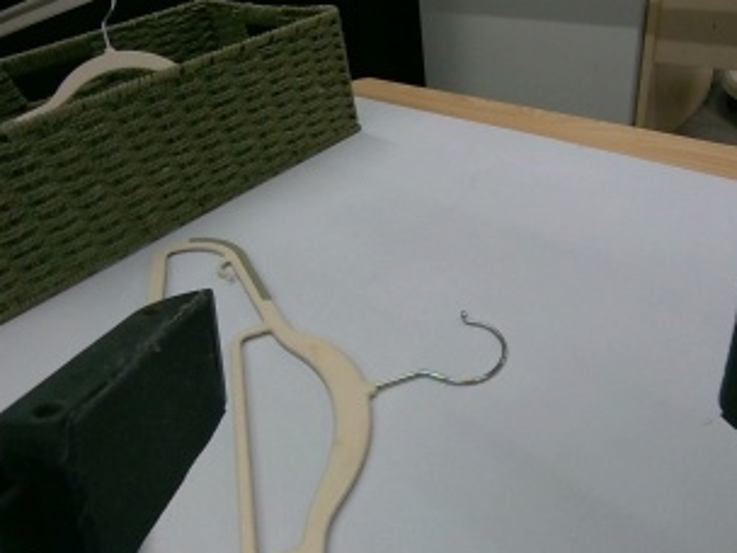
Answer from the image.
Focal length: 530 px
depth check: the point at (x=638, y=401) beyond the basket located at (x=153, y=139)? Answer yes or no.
no
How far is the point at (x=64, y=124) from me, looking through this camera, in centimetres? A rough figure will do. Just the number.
39
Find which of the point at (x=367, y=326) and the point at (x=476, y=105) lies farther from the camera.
point at (x=476, y=105)
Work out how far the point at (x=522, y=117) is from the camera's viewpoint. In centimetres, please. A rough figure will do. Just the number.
56
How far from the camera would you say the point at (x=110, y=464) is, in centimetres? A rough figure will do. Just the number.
7
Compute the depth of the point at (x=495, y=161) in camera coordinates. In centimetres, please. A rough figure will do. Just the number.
46
